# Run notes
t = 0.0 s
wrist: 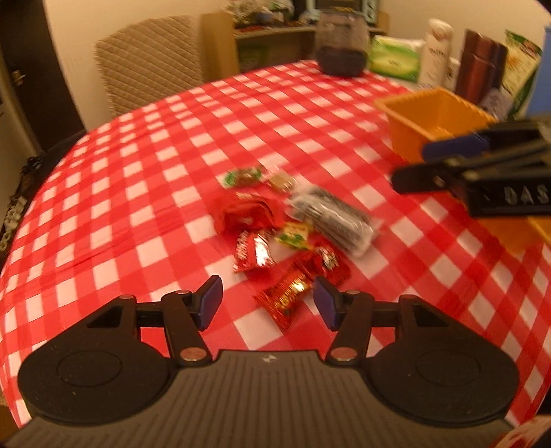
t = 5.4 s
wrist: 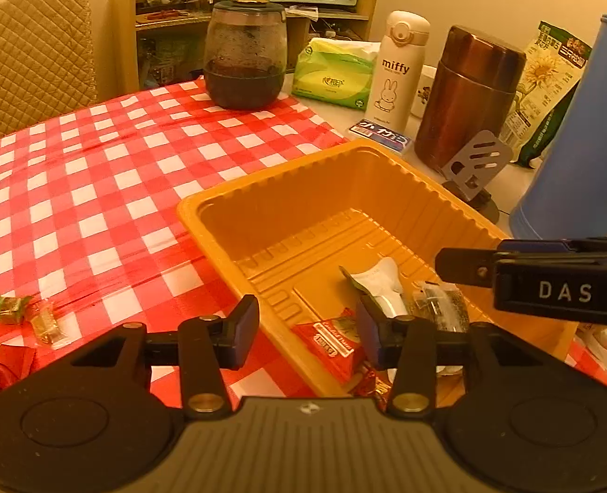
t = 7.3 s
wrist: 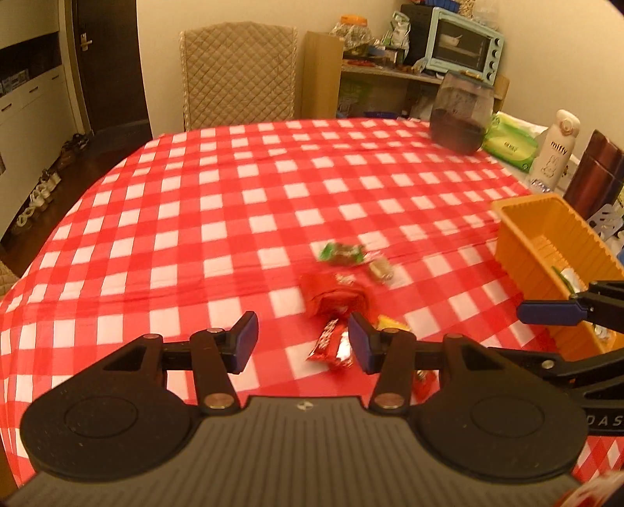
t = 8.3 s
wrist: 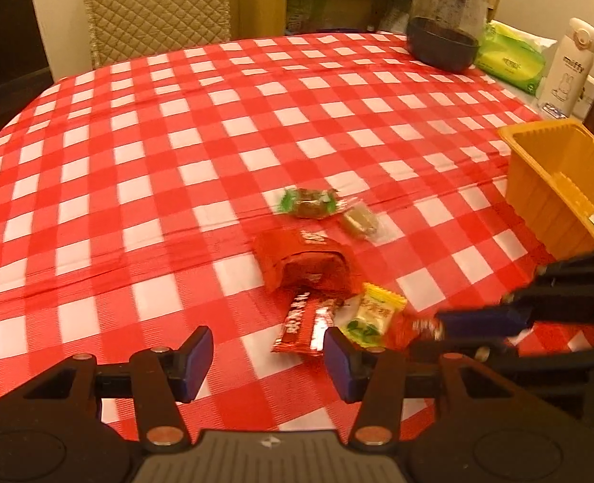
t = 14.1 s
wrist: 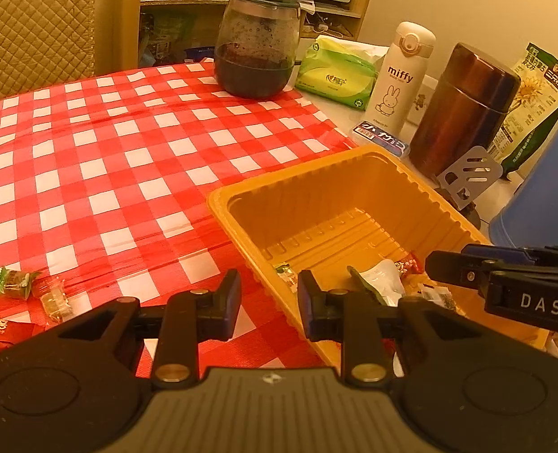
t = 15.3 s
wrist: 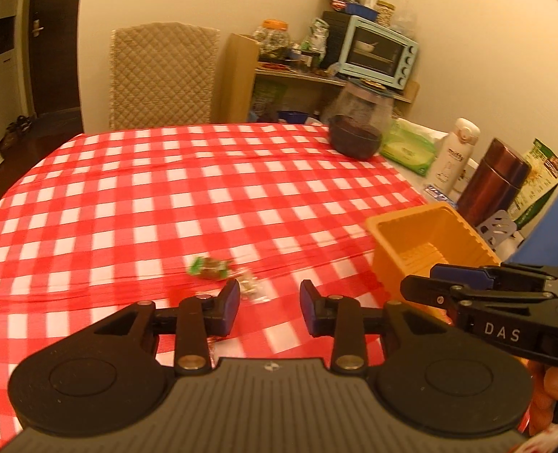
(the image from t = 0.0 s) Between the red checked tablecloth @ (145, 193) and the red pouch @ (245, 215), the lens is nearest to the red pouch.
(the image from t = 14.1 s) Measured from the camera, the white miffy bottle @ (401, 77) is 16.9 inches away.
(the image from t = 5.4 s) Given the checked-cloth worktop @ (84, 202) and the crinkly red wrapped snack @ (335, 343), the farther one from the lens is the checked-cloth worktop.
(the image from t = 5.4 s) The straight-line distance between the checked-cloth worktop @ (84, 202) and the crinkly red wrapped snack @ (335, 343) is 11.4 inches.
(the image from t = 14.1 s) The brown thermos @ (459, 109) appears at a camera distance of 15.1 inches.
